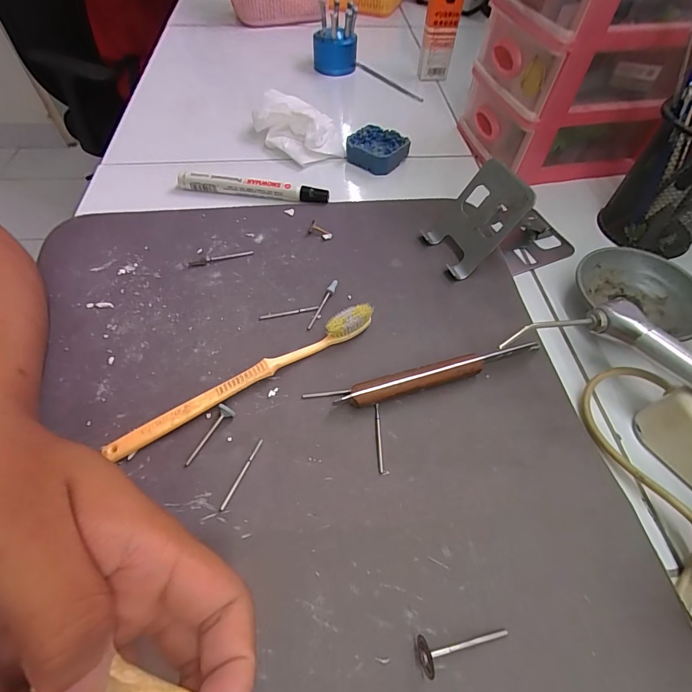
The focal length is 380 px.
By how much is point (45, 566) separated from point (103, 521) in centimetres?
1.7

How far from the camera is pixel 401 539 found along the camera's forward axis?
0.20m

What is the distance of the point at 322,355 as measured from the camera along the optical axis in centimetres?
26.8

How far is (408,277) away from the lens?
1.025ft

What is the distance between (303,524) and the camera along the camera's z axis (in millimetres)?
202

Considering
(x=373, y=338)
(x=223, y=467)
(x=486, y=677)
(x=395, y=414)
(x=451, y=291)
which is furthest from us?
(x=451, y=291)

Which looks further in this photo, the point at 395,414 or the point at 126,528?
the point at 395,414

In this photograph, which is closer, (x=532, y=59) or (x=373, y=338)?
(x=373, y=338)

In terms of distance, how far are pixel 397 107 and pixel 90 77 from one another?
0.85 meters

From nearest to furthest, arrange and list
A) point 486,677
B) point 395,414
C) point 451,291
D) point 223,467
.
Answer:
1. point 486,677
2. point 223,467
3. point 395,414
4. point 451,291

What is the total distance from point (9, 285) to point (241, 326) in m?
0.13

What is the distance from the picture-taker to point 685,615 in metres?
0.18

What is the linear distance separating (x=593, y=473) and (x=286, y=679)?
0.634 ft

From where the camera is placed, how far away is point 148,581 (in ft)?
0.40

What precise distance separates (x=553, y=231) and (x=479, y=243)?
0.09 meters

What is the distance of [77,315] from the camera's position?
0.928 feet

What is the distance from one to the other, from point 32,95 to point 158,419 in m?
2.05

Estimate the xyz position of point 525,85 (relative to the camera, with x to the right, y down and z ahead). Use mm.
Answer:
(156, -226, 332)

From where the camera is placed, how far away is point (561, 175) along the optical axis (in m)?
0.39

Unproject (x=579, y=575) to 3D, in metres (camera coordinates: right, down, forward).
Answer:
(0.119, 0.117, 0.195)

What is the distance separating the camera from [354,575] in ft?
0.63

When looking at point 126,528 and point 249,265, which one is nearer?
point 126,528

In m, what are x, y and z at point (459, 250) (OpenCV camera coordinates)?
(0.095, -0.080, 0.319)
